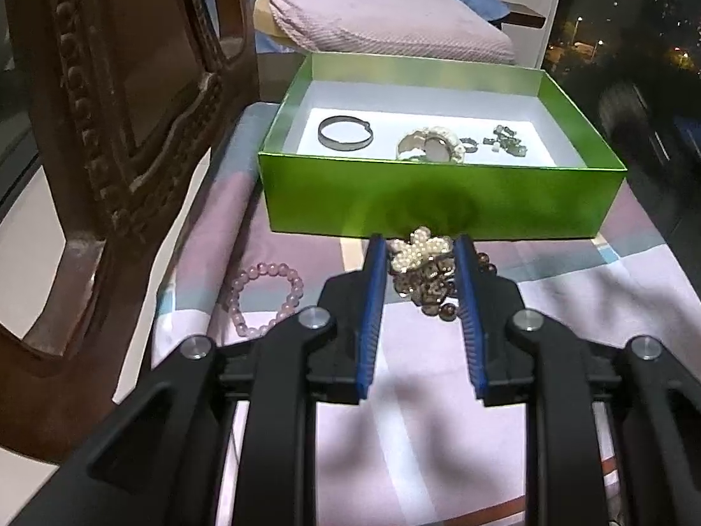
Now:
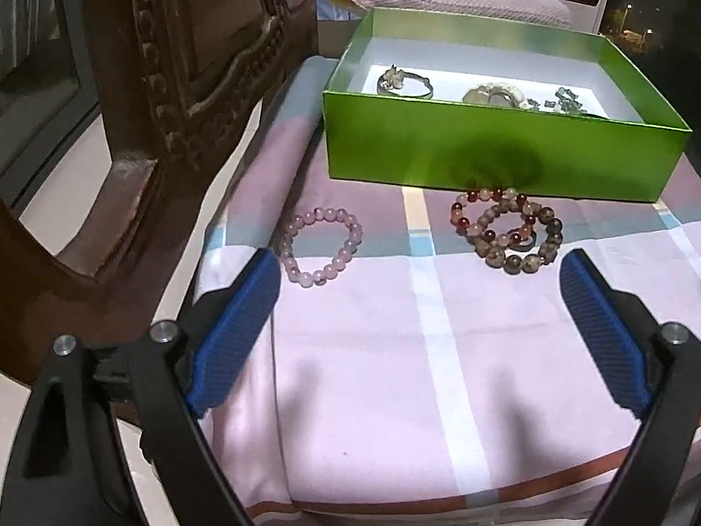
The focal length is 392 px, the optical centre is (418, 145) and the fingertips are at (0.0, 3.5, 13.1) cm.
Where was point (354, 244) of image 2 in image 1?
[296, 298]
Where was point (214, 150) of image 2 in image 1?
[158, 218]
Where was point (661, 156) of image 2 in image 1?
[598, 193]
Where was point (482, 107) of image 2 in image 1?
[415, 162]
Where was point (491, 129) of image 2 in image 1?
[426, 179]
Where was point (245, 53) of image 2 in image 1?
[183, 117]
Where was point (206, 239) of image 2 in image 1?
[158, 303]
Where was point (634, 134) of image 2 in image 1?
[568, 177]
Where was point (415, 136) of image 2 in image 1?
[350, 190]
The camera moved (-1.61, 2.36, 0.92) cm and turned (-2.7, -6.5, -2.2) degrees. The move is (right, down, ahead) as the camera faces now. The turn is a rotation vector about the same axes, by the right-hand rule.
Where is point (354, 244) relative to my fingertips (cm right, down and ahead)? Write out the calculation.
Same point in image 1: (296, 298)
Lens distortion: too large to triangulate
Depth ≈ 23.4 cm
Right of the camera ≈ -4.0 cm
Down from the camera ≈ 6.1 cm
From the fingertips = (right, down, depth) − fingertips = (-4.0, 6.1, 23.4) − (0.0, 3.5, 13.1) = (-4.0, 2.6, 10.3) cm
Between the fingers? no
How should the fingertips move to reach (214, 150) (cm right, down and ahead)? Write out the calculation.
Same point in image 1: (158, 218)
Lens distortion: too large to triangulate
Depth ≈ 18.3 cm
Right of the camera ≈ -10.5 cm
Down from the camera ≈ 0.3 cm
From the fingertips = (right, down, depth) − fingertips = (-10.5, 0.3, 18.3) − (0.0, 3.5, 13.1) = (-10.5, -3.2, 5.2) cm
Between the fingers? no
